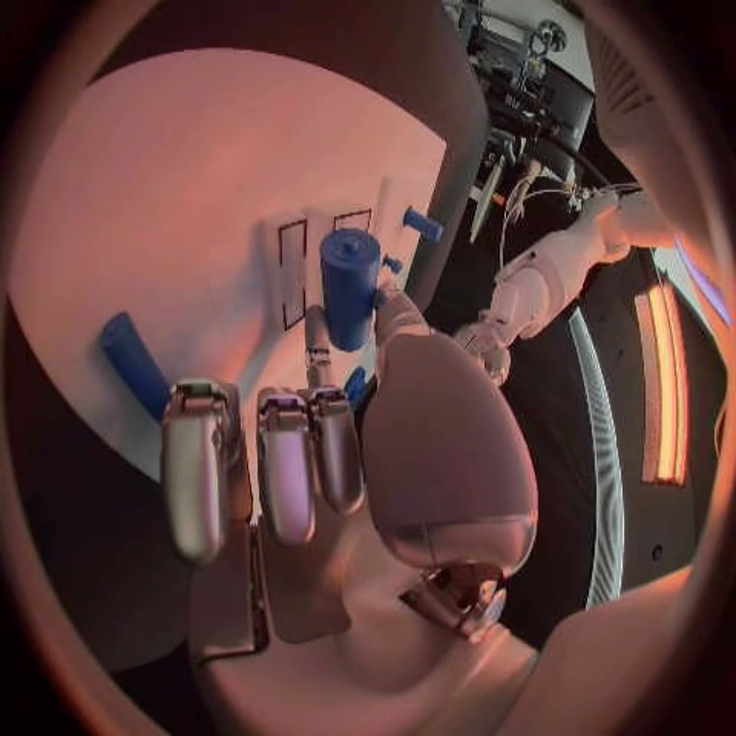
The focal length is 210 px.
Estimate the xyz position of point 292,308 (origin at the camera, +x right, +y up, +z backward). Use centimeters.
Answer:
(-4.5, 2.9, -12.5)

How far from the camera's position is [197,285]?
7.5cm

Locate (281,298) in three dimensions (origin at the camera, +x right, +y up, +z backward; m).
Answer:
(-0.048, 0.032, -0.112)

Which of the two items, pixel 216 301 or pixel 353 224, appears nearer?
pixel 216 301

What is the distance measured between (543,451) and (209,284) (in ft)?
5.445

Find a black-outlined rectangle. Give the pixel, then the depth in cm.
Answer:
[293,275], 11.1 cm

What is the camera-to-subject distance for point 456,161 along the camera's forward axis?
0.279m

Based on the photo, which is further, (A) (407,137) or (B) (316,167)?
(A) (407,137)

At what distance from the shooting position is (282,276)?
0.341 feet

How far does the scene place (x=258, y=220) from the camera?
86mm

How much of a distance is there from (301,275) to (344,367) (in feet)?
0.582

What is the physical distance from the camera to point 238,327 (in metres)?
0.108

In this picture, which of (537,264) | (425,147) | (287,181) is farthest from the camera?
(537,264)

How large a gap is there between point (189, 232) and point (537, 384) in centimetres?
181.5

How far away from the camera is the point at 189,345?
0.083m

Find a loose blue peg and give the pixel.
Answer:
(134, 364)

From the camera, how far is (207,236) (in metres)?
0.069

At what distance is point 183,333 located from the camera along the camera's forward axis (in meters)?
0.078

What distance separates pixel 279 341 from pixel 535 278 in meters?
0.392
